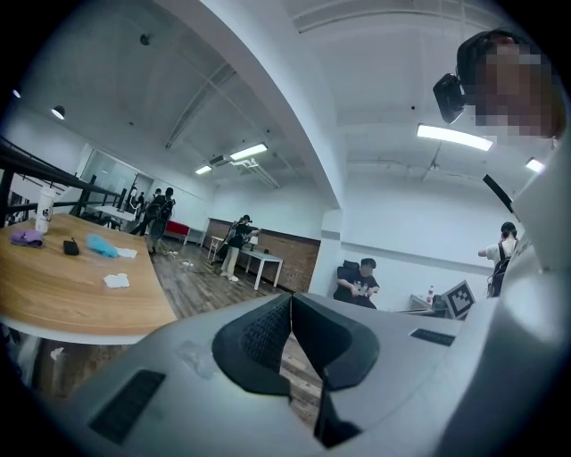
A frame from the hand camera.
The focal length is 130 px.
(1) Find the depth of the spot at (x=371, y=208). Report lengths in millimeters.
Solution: 2620 mm
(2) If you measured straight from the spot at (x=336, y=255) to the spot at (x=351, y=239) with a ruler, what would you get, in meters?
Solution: 0.463 m
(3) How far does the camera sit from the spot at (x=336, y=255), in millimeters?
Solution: 2683 mm
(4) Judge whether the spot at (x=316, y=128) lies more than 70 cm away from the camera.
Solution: yes
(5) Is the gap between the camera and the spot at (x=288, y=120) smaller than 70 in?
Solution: yes
